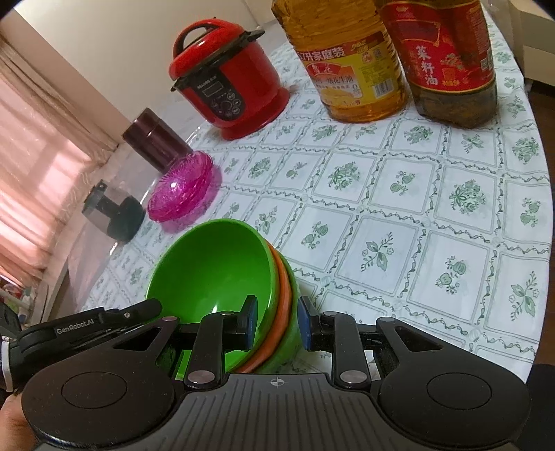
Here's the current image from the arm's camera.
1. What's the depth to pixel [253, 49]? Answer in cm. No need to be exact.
44
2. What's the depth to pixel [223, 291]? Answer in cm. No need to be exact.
25
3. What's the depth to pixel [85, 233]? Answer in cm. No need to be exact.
93
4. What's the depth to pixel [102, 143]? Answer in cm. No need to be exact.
155
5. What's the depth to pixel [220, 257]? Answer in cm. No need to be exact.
24
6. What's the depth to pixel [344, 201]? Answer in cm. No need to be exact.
34
